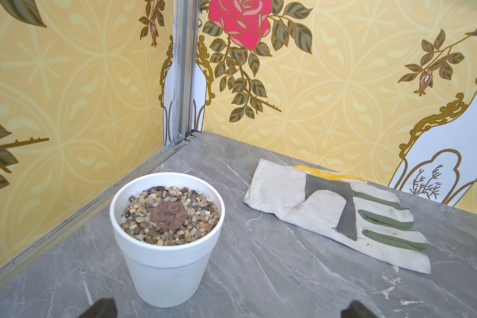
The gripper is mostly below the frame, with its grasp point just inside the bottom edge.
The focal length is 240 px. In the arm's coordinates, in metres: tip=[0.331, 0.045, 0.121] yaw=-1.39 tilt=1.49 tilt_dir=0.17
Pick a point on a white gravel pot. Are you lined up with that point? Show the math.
White gravel pot: pixel (166, 237)
Going straight down, the gripper lands: below the picture
Gap right in the picture ≈ -0.039 m
Gap up in the picture ≈ 0.081 m
Picture right, in the arm's axes = (cos(yaw), sin(yaw)) = (cos(-1.39), sin(-1.39)) = (0.180, -0.984)
Picture up, in the arm's axes = (-sin(yaw), cos(yaw)) = (0.984, 0.180)
Move = gap right · picture right + gap up · picture up = -0.039 · (0.180, -0.984) + 0.081 · (0.984, 0.180) = (0.073, 0.053) m
Target = tip + move = (0.331, 0.045) + (0.073, 0.053) = (0.404, 0.098) m
Distance to move = √(0.073² + 0.053²) = 0.090 m
Lined up (within 0.02 m)? 0.090 ≥ 0.02, so no
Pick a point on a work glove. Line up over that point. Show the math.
Work glove: pixel (338, 211)
Going straight down, the gripper lands: below the picture
Gap right in the picture ≈ 0.186 m
Gap up in the picture ≈ 0.220 m
Picture right, in the arm's axes = (cos(yaw), sin(yaw)) = (cos(-1.39), sin(-1.39)) = (0.180, -0.984)
Picture up, in the arm's axes = (-sin(yaw), cos(yaw)) = (0.984, 0.180)
Move = gap right · picture right + gap up · picture up = 0.186 · (0.180, -0.984) + 0.220 · (0.984, 0.180) = (0.250, -0.143) m
Target = tip + move = (0.331, 0.045) + (0.250, -0.143) = (0.581, -0.098) m
Distance to move = √(0.250² + (-0.143)²) = 0.288 m
Lined up before the move (within 0.02 m)? 0.288 ≥ 0.02, so no
